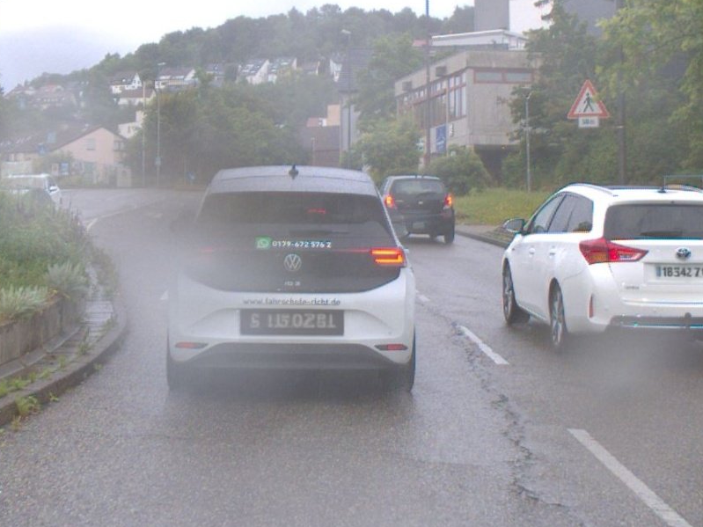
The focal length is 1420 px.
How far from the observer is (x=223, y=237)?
9.35 metres

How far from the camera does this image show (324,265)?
9.23 meters

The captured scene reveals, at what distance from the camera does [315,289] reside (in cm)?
921

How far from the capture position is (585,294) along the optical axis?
462 inches

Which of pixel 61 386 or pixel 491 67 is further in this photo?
pixel 491 67

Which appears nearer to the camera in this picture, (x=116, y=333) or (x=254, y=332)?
(x=254, y=332)

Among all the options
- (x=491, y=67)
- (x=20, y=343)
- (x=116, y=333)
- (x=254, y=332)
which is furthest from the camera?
(x=491, y=67)

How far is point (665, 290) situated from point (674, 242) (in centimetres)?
37

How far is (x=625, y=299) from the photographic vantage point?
11.4 m

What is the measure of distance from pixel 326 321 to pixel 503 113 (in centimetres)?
6880

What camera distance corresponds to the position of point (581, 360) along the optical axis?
11938mm

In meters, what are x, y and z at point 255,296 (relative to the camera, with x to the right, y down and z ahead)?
(-0.61, 0.19, 9.12)

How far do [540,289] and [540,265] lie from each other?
0.74ft

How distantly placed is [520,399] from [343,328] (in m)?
1.46

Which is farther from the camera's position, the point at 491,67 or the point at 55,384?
the point at 491,67

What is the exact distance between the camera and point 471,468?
7591 millimetres

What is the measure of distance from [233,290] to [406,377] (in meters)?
1.25

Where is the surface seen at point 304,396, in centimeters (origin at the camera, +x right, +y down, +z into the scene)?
(-31, 84, 945)

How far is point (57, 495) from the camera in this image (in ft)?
22.6

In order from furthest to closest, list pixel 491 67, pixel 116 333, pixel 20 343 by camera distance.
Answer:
pixel 491 67, pixel 116 333, pixel 20 343

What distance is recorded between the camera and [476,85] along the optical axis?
7667cm

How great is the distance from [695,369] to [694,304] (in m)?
0.54

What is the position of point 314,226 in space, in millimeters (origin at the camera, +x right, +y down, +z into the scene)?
(-240, -231, 9272)
